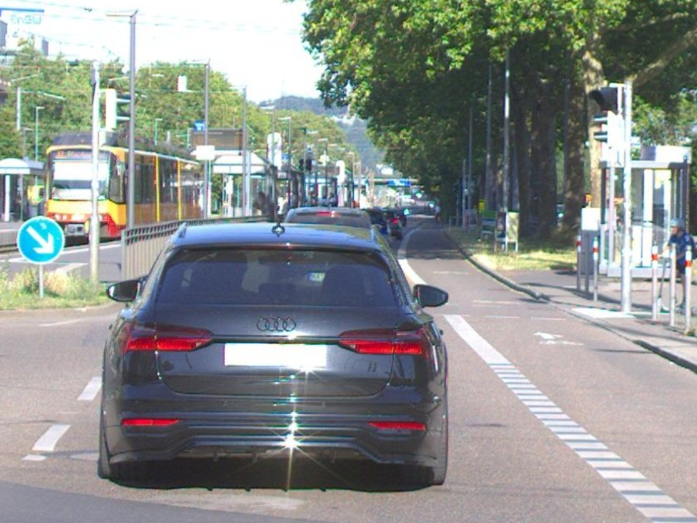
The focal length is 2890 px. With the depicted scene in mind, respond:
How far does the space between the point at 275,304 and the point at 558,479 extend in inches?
117

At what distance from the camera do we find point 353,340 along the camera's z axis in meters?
14.5

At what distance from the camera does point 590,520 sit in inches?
564

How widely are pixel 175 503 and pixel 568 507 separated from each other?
2.04 metres

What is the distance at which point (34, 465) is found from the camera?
16863mm

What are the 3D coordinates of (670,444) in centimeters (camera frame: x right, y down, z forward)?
(218, 123, 1962)

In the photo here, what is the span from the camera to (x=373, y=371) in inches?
570

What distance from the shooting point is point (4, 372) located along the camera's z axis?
1037 inches

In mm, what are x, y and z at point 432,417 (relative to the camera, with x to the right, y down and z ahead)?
(417, 777, 14494)

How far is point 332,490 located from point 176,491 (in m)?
0.85

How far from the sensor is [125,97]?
44.0 m

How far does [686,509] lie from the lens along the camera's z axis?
14977 mm

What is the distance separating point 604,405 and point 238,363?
386 inches

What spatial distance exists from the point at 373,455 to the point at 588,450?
15.3ft

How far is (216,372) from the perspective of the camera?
1434 centimetres

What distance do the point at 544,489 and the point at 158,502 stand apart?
2349 millimetres

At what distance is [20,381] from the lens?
24998mm

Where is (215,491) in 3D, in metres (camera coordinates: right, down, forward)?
(-0.71, 1.22, 15.51)
